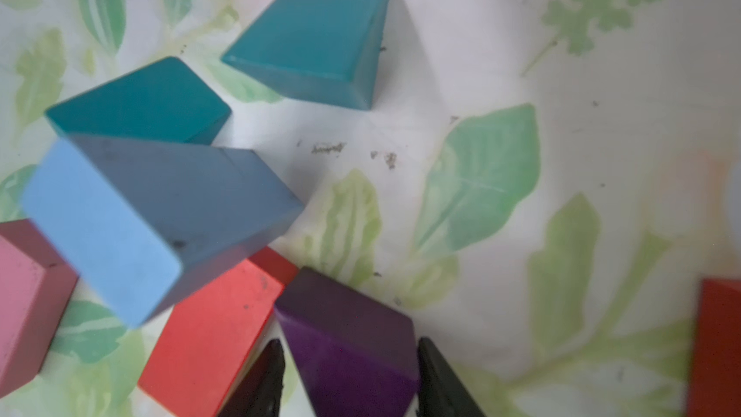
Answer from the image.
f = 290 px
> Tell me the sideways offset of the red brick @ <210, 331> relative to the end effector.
1.9 in to the left, approximately.
